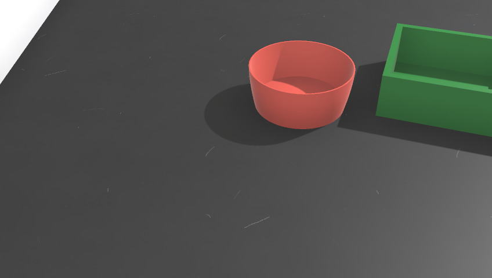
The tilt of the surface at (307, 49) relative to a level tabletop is 85 deg.
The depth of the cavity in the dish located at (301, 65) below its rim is 4 centimeters.
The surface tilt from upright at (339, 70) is 8 deg.
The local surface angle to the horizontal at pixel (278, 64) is 81 deg.
